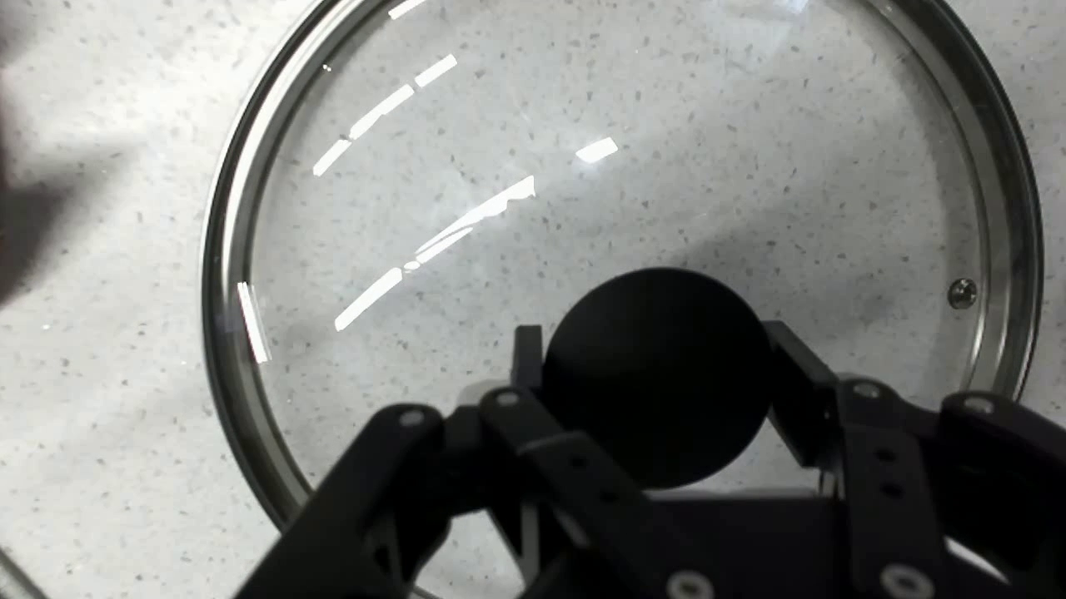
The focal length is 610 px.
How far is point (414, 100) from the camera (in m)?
0.207
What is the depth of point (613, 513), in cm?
8.2
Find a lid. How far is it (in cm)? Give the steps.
Pixel: (497, 150)
Opposite edges: (205, 277), (1020, 140)
Span in pixels = √((1020 − 205)² + (277 − 140)²) = 826 px
Real span ≈ 28.2 cm
Depth = focal length × real span ÷ span in pixels = 610 × 28.2 ÷ 826 = 20.8 cm
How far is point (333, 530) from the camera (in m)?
0.087
